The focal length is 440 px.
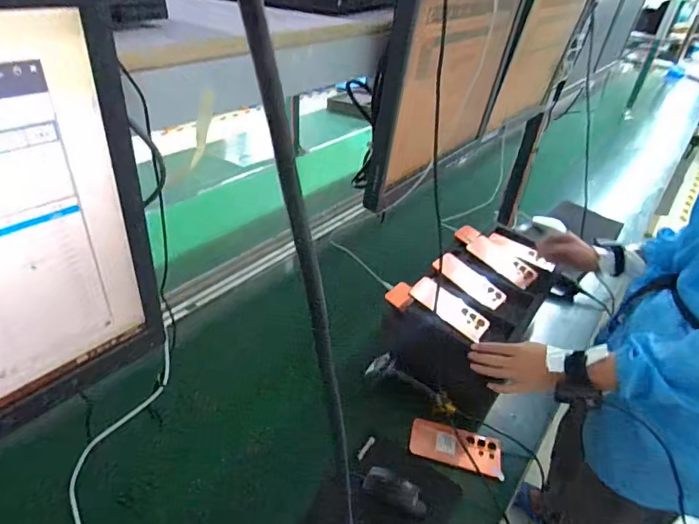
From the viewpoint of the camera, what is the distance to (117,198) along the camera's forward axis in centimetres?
33.1

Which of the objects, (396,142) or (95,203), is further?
(396,142)

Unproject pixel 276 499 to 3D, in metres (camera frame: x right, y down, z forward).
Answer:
(-0.112, 0.363, 0.671)

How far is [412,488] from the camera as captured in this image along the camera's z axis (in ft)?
2.470

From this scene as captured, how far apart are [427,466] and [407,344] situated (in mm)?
239

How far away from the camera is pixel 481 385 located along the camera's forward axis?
0.839 m

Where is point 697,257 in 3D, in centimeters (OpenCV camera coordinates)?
(55.6, -0.7, 71.2)

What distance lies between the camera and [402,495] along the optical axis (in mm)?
743

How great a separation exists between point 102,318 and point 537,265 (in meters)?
0.963

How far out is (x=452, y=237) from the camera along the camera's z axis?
114.9 cm

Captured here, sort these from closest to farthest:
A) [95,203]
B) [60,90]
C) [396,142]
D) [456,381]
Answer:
[60,90]
[95,203]
[396,142]
[456,381]

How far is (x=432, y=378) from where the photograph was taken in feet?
2.941

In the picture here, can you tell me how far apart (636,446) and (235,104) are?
0.858m

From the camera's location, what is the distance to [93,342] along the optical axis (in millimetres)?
378

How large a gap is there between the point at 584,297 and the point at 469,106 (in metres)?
0.684

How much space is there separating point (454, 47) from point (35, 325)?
60.1 centimetres

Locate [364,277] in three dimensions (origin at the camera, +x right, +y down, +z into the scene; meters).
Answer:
(0.033, 0.036, 1.008)

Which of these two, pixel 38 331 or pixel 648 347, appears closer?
pixel 38 331

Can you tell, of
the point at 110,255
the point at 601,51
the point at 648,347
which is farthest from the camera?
the point at 601,51

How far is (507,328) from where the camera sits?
0.923 meters

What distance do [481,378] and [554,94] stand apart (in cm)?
76.9

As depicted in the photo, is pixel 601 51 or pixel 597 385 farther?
pixel 601 51

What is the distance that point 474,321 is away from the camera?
0.889m
